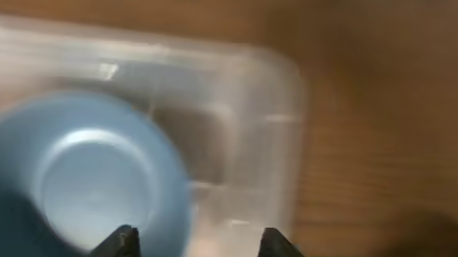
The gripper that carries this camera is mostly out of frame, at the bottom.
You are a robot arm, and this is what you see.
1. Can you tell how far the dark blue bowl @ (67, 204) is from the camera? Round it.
29 centimetres.
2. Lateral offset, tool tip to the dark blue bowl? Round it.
11 centimetres left.
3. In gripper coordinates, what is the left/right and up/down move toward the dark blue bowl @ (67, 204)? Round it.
11 centimetres left and 11 centimetres down.
